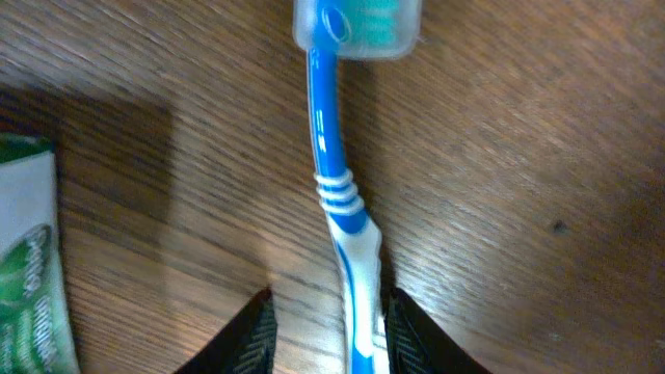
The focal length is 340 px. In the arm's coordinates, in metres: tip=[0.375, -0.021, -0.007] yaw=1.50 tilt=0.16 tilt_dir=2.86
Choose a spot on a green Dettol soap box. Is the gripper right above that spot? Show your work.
Green Dettol soap box: at (35, 332)
Going straight down, the gripper lands at: (330, 301)
Error right in the image ~ -0.069 m
Error up in the image ~ 0.004 m
Image right, in the arm's axes = (cos(yaw), sin(yaw)) = (cos(1.50), sin(1.50)) = (0.071, 0.997)
Image up, in the arm's axes = (-sin(yaw), cos(yaw)) = (-0.997, 0.071)
Move = error right * image right + error up * image up = -0.069 * (0.071, 0.997) + 0.004 * (-0.997, 0.071) = (-0.009, -0.069) m
Target = tip + move = (0.375, -0.021) + (-0.009, -0.069) = (0.366, -0.090) m
Distance to move = sqrt((-0.009)**2 + (-0.069)**2) = 0.070 m
Lined up (within 0.02 m)? 0.070 >= 0.02, so no
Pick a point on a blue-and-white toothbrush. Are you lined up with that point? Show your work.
Blue-and-white toothbrush: at (351, 29)
Going straight down, the gripper lands at: (330, 301)
Error right in the image ~ 0.003 m
Error up in the image ~ 0.071 m
Image right, in the arm's axes = (cos(yaw), sin(yaw)) = (cos(1.50), sin(1.50)) = (0.071, 0.997)
Image up, in the arm's axes = (-sin(yaw), cos(yaw)) = (-0.997, 0.071)
Move = error right * image right + error up * image up = 0.003 * (0.071, 0.997) + 0.071 * (-0.997, 0.071) = (-0.071, 0.008) m
Target = tip + move = (0.375, -0.021) + (-0.071, 0.008) = (0.304, -0.013) m
Distance to move = sqrt((-0.071)**2 + 0.008**2) = 0.071 m
Lined up (within 0.02 m)? 0.071 >= 0.02, so no
